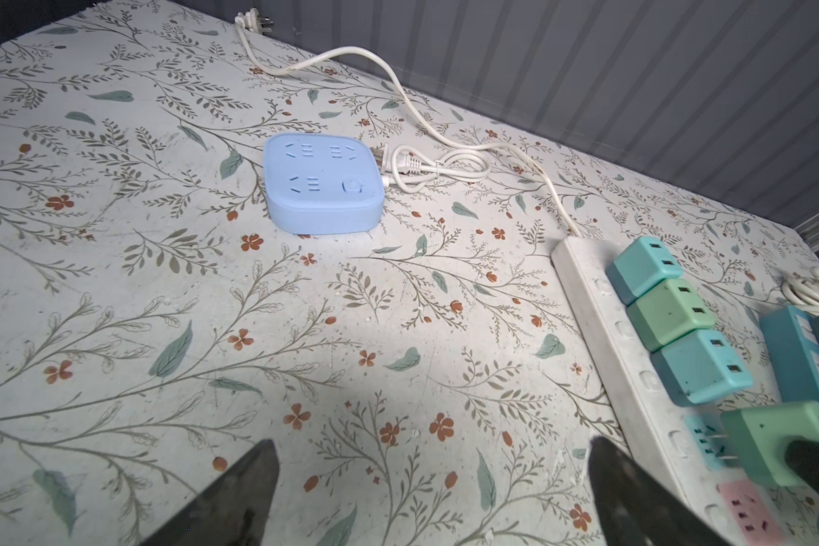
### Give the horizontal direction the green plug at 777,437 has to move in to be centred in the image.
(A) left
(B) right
(A)

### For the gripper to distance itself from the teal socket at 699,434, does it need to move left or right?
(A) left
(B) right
(A)

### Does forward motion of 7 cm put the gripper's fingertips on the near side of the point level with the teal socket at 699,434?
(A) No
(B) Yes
(B)

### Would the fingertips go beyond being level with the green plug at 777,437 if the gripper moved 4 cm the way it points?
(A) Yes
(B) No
(B)

